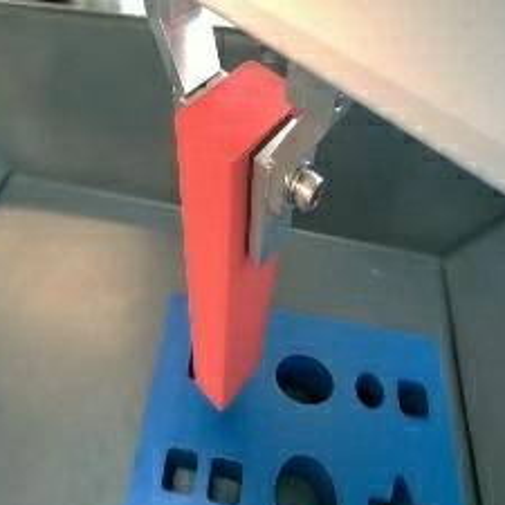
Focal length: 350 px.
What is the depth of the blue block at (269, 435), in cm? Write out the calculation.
Real size ≈ 22.8 cm
Opposite edges: (142, 435), (452, 435)
Apparent size = 452 − 142 = 310 px
Depth = focal length × real size / apparent size = 350 × 22.8 / 310 = 25.7 cm
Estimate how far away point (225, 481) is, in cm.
28.2
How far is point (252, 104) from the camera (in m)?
0.118
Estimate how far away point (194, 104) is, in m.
0.117
